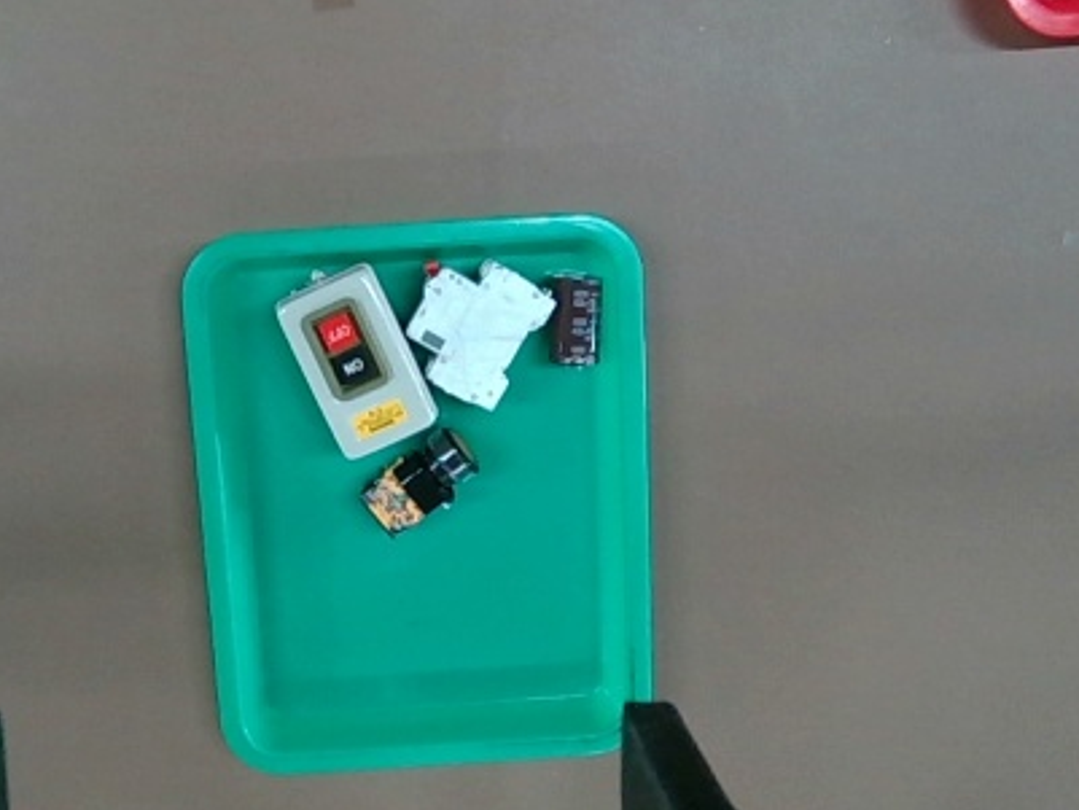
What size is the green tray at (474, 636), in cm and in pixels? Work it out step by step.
Actual size ≈ 33.1 cm
Edges: (408, 223), (439, 763)
Size in pixels = √((439 - 408)² + (763 - 223)²) = 541 px
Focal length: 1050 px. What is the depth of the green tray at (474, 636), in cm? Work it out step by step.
Depth = focal length × actual size / size in pixels = 1050 × 33.1 / 541 = 64.2 cm
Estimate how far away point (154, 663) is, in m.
0.656
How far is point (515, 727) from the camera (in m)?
0.650
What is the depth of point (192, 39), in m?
0.599
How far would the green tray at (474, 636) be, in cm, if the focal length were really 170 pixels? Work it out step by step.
Depth = focal length × actual size / size in pixels = 170 × 33.1 / 541 = 10.4 cm
